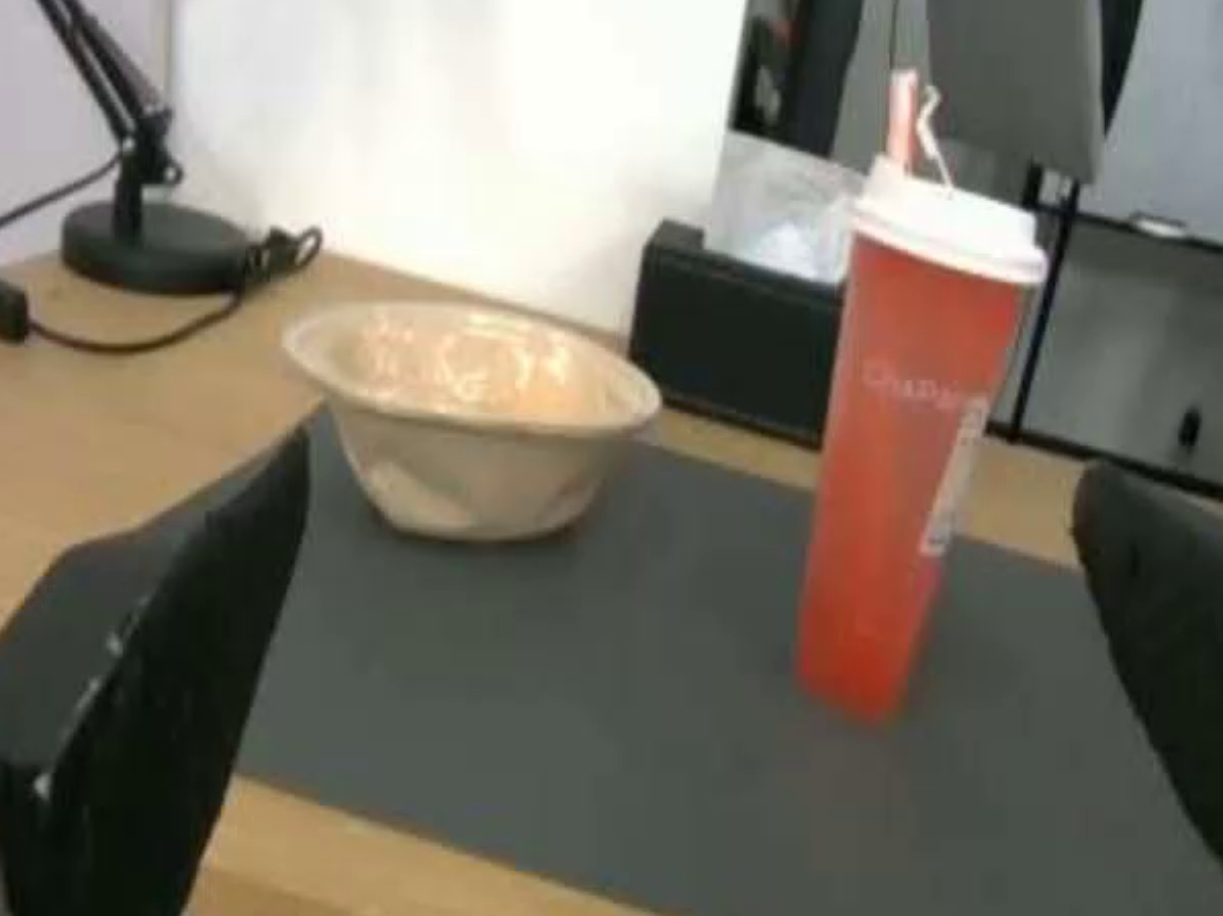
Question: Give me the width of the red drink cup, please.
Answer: Best guess: 68 mm.

